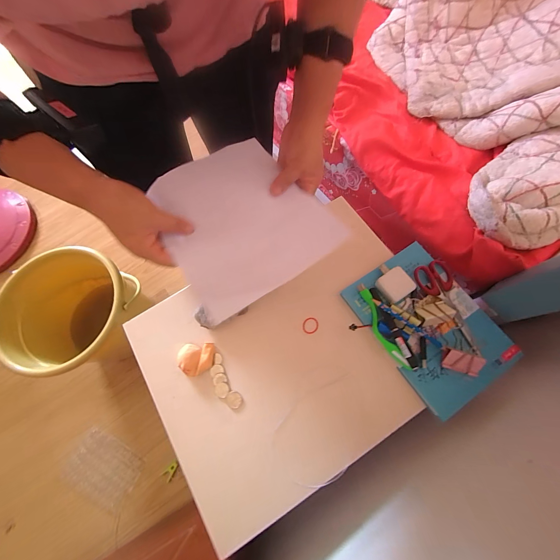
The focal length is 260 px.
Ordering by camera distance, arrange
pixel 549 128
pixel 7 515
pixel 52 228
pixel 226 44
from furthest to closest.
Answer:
pixel 52 228
pixel 7 515
pixel 549 128
pixel 226 44

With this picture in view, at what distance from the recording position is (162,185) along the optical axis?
343 millimetres

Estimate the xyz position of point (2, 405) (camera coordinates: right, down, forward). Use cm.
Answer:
(-93.4, 42.1, 87.1)

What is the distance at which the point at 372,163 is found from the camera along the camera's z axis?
0.557 meters

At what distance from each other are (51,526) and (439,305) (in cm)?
117.1

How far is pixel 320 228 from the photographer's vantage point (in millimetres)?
355

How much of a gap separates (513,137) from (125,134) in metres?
0.730

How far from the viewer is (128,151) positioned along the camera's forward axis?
18.39 inches

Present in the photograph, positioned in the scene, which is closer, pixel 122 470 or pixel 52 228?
pixel 122 470

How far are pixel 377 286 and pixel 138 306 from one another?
862mm

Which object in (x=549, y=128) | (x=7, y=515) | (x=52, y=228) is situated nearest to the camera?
(x=549, y=128)

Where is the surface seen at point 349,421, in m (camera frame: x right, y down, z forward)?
(0.107, 0.218, 0.398)

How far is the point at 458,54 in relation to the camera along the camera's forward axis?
0.608 m

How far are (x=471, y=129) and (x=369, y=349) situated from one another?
51.3cm

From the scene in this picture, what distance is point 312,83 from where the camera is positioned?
12.41 inches

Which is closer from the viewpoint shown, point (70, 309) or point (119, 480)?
point (119, 480)

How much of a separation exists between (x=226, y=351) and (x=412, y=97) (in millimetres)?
695

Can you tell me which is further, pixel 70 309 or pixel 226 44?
pixel 70 309

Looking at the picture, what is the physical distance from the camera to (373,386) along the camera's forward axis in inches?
16.33

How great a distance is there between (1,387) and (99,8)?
1228 millimetres

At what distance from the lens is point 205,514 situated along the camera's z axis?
0.370 metres

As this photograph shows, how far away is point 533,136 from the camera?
0.484 m

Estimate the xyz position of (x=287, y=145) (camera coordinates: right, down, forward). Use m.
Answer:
(0.010, -0.186, 0.357)
